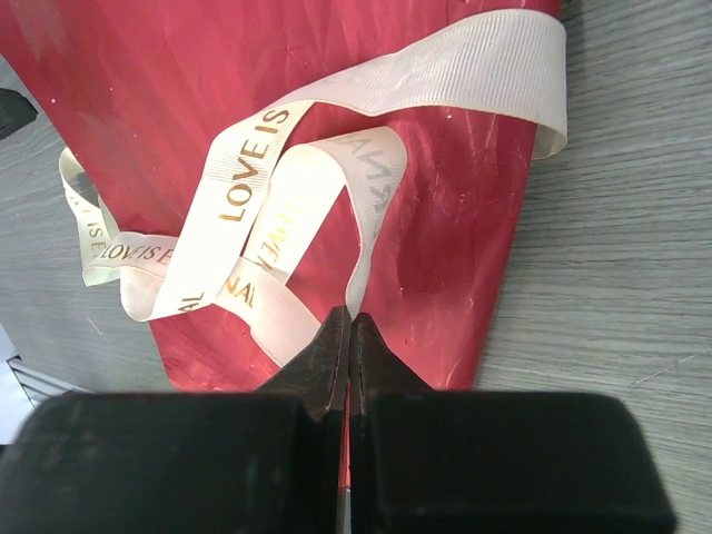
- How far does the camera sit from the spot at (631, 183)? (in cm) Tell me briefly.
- The estimated depth of the spot at (631, 183) from the camera is 13.1 centimetres.
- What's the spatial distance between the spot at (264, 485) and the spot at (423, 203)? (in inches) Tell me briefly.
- The distance of the spot at (264, 485) from the spot at (423, 203) is about 4.9 inches.
